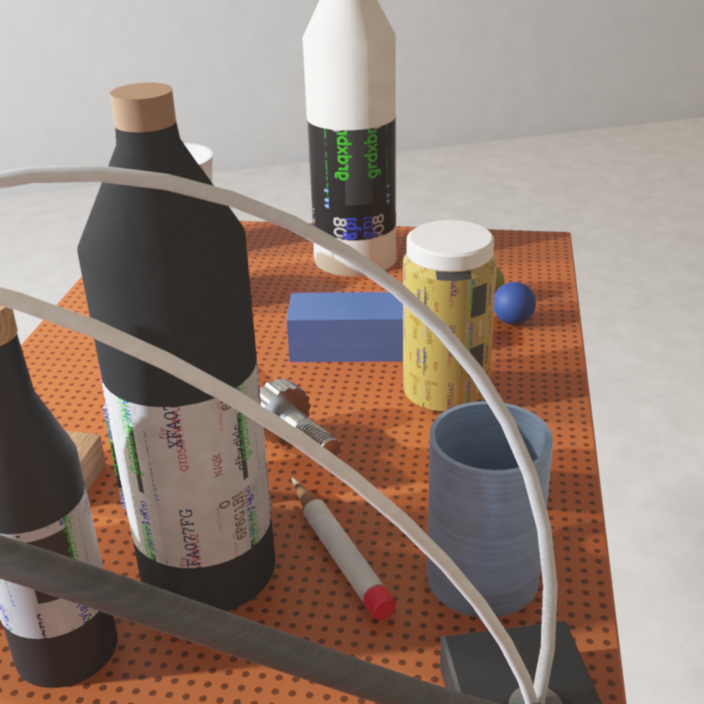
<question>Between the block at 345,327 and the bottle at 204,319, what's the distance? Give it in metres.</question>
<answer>Best guess: 0.341 m.</answer>
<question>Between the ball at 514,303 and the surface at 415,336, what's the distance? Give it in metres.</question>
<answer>Best guess: 0.162 m.</answer>
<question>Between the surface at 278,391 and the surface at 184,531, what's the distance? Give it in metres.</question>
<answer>Best guess: 0.184 m.</answer>
